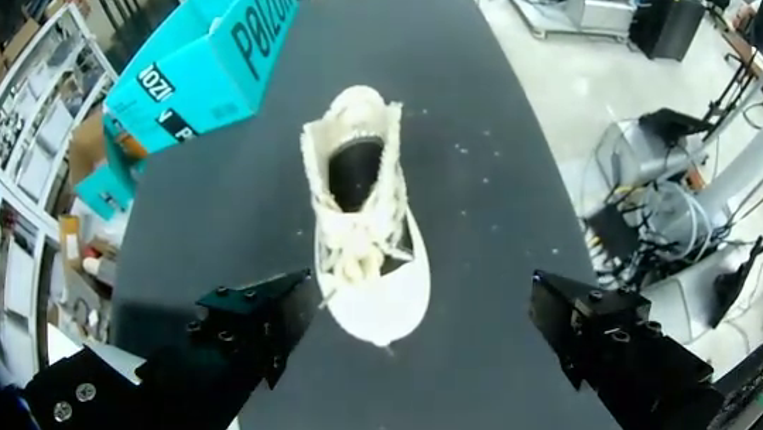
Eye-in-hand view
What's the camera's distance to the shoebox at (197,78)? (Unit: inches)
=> 12.5 inches
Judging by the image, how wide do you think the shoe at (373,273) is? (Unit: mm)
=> 74 millimetres
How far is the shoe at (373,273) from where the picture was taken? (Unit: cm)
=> 20.6 centimetres
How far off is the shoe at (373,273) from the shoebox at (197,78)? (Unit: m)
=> 0.366 metres
